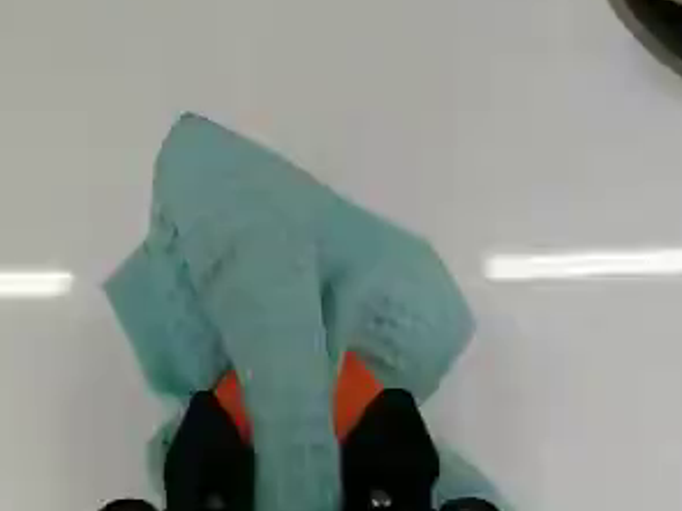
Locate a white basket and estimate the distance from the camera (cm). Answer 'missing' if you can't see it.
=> missing
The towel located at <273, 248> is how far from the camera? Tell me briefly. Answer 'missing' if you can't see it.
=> Looks like 13.5 cm.
